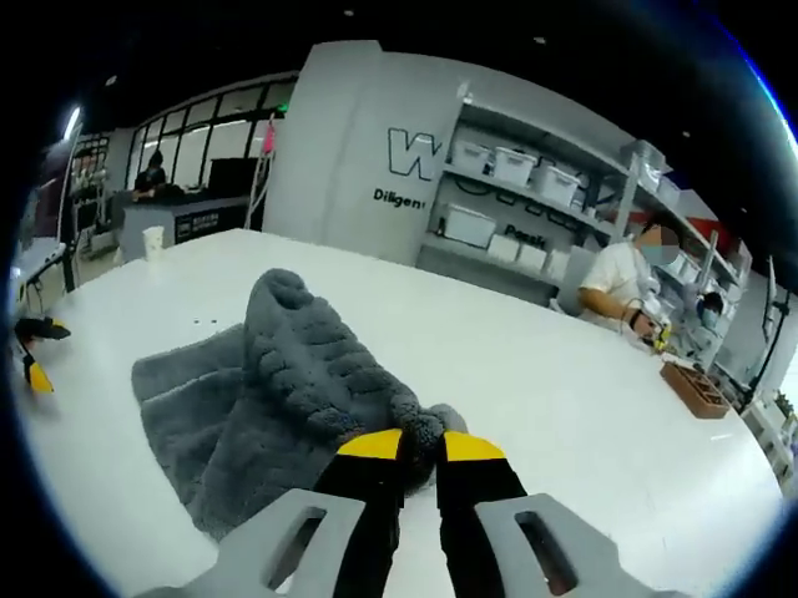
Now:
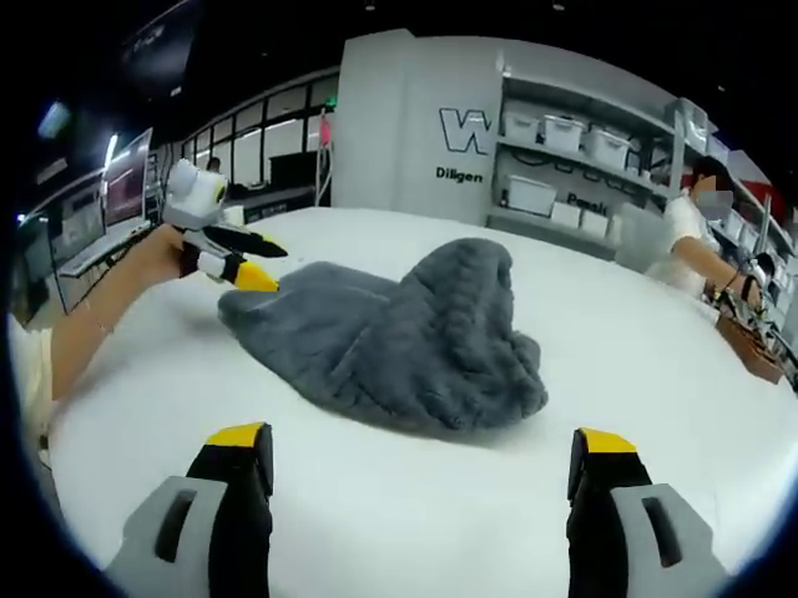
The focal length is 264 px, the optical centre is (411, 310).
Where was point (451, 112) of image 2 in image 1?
[400, 133]
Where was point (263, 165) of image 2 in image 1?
[204, 166]
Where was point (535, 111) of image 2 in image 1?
[487, 141]
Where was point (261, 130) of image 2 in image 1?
[209, 127]
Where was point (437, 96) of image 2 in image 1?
[388, 115]
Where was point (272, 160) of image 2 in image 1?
[213, 162]
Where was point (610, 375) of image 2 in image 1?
[569, 477]
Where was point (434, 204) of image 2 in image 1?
[368, 228]
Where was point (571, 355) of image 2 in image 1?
[530, 462]
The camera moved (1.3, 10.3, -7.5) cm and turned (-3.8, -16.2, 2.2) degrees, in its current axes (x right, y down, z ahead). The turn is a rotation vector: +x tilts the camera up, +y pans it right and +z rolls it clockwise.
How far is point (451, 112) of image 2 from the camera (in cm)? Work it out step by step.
Match in image 1: (400, 133)
Lens distortion: too large to triangulate
Estimated depth ≈ 202.6 cm
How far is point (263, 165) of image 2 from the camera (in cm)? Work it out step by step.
Match in image 1: (204, 166)
Lens distortion: too large to triangulate
Estimated depth ≈ 344.6 cm
